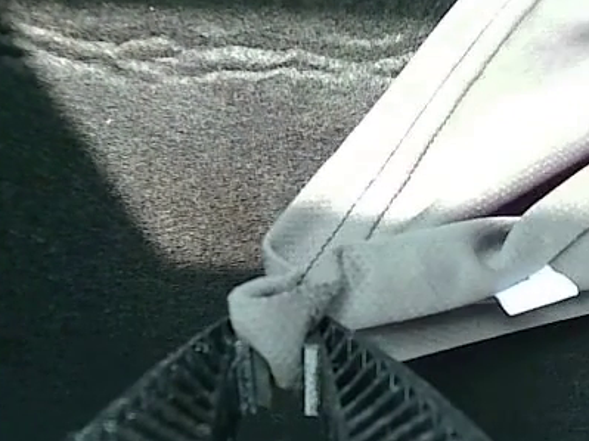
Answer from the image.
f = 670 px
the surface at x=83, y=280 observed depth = 234 mm
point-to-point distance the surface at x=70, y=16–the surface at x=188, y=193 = 63 mm
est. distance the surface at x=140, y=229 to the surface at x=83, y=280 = 28 mm
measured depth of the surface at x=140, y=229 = 227 mm
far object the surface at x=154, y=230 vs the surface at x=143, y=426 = The surface at x=154, y=230
